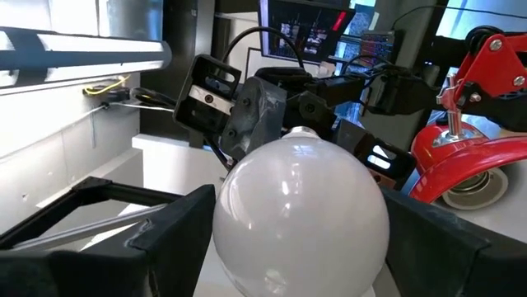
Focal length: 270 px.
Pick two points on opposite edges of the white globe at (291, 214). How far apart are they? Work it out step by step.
Actual size ≈ 5.5 cm
Edge pixels: (214, 214), (387, 214)
Apparent size = 387 - 214 = 173 px
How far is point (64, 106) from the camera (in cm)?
224.4
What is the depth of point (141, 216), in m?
0.604
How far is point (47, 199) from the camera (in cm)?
228.4
